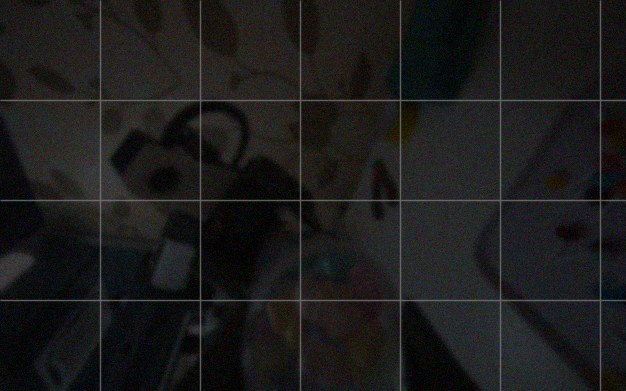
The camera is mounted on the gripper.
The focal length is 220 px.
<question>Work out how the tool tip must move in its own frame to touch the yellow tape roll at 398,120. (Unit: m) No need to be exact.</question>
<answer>Right 0.16 m, then up 0.01 m, then forward 0.40 m</answer>
